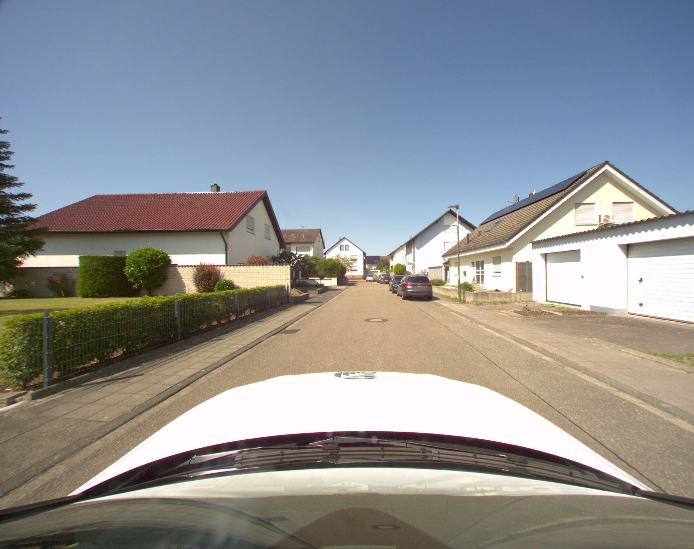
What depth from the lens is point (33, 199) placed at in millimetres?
14004

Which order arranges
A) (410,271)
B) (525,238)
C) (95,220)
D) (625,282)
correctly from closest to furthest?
(625,282) < (525,238) < (95,220) < (410,271)

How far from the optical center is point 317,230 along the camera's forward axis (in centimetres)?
5113

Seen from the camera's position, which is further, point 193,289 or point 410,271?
point 410,271

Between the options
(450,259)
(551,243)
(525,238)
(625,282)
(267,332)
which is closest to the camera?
(267,332)

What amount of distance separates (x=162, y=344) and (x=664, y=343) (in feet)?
34.7

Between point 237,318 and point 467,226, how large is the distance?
40724mm

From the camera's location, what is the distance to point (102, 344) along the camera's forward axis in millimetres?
4477

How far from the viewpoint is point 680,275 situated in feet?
23.0

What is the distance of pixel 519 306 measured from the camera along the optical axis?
1126 centimetres

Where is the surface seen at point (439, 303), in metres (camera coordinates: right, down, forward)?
(4.60, 1.56, 13.59)

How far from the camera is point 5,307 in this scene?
9163 millimetres

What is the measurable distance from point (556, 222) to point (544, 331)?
11.9 m

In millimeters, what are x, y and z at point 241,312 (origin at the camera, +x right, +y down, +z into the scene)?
(-3812, 1367, 9002)

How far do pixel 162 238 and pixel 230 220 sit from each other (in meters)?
4.65

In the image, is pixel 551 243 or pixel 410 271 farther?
pixel 410 271

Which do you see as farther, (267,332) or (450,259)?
(450,259)

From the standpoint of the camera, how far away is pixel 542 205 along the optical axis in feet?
52.5

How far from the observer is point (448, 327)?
749 centimetres

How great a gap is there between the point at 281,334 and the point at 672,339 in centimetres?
878

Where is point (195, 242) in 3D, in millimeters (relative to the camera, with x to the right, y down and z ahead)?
(-10107, -1921, 16791)

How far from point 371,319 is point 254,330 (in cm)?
366

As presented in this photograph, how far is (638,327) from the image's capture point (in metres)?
6.70
